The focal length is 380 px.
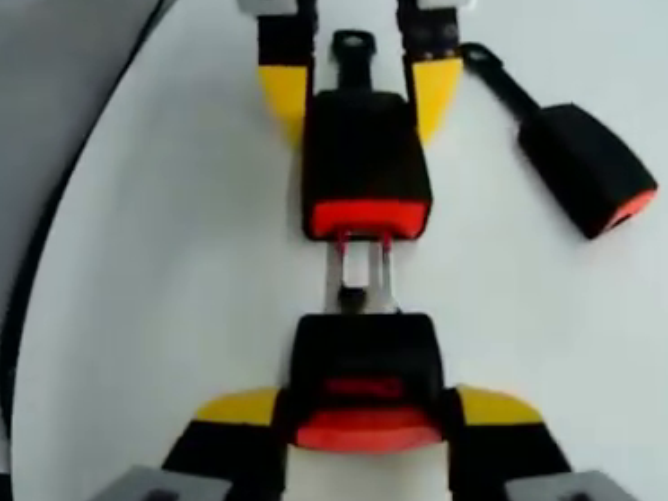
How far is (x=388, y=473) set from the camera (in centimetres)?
12.2

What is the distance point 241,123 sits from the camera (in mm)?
194

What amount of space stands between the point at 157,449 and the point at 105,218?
11.3 cm

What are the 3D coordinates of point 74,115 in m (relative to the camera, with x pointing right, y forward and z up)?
(-0.174, 0.198, 0.085)

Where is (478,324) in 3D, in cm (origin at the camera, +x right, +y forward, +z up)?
(5.9, 14.7, -3.1)

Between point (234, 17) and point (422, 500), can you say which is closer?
point (422, 500)

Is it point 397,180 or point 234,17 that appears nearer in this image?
point 397,180

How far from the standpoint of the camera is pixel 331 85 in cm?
20.9

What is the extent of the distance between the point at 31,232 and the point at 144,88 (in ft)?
0.38

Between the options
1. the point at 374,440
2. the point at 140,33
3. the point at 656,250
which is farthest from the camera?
the point at 140,33

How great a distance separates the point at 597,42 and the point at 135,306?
419mm

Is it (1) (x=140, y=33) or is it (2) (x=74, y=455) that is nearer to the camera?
(2) (x=74, y=455)

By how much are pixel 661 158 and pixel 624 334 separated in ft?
0.51

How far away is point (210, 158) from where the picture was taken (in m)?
0.18

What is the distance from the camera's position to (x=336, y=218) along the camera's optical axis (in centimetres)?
14.4

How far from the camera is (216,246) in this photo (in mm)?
161

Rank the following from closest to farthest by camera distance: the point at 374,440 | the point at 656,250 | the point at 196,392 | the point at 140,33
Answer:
the point at 374,440
the point at 196,392
the point at 656,250
the point at 140,33

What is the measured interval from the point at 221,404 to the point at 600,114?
0.930 feet

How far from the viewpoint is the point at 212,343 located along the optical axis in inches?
5.62

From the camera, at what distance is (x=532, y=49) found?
9.41 inches

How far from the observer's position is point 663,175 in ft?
0.61

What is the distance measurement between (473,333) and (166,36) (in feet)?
0.94

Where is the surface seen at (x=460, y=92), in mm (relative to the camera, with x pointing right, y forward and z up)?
(77, 209, 96)
